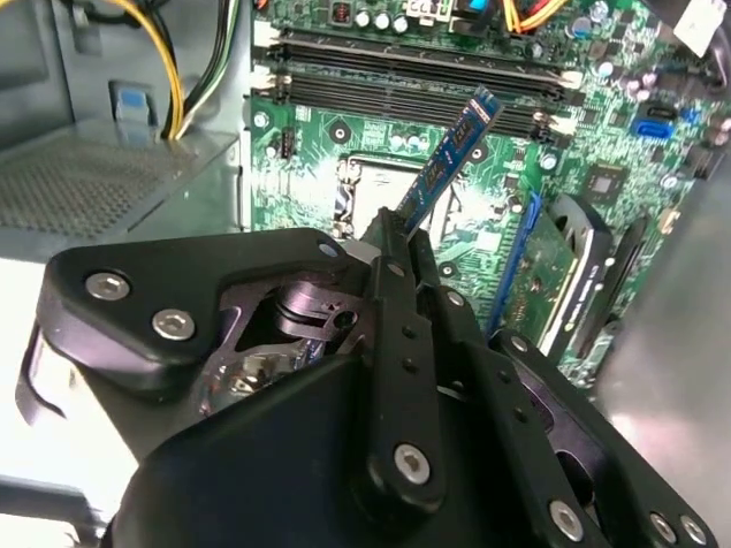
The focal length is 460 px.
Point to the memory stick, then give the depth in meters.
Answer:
(447, 169), 0.151 meters

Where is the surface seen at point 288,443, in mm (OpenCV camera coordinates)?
(-11, 25, 68)

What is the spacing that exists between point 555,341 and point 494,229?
0.257 feet

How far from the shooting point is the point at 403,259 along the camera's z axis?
0.134 metres

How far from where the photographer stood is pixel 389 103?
9.26 inches

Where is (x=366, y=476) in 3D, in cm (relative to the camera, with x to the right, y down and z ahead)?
(0.0, 2.8, 6.3)

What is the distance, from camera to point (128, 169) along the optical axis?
8.00 inches

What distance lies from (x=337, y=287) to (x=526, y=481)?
2.50 inches

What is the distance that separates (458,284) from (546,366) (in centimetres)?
17.7

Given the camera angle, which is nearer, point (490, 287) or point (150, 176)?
point (150, 176)

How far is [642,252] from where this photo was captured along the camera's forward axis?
0.886 feet

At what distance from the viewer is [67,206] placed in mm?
168

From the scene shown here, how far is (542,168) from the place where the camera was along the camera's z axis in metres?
0.249

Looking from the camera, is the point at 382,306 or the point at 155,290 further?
the point at 382,306

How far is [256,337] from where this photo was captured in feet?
0.360

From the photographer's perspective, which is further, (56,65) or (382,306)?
(56,65)

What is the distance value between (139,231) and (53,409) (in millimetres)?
100

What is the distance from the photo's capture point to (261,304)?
0.367ft
